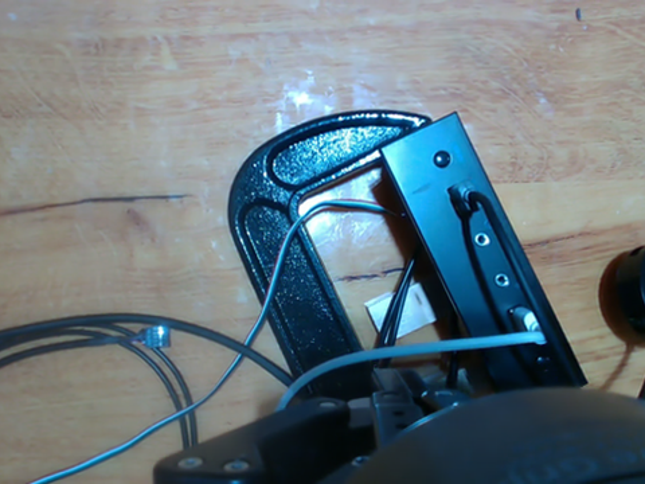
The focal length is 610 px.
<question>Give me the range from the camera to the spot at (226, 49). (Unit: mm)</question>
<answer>approx. 389 mm</answer>
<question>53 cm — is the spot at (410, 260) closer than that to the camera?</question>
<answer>yes</answer>
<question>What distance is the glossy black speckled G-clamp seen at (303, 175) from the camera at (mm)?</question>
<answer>approx. 376 mm</answer>
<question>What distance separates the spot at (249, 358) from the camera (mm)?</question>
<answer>approx. 378 mm</answer>
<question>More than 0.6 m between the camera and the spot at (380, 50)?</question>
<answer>no</answer>
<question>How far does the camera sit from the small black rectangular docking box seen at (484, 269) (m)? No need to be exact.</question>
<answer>approx. 0.31 m</answer>
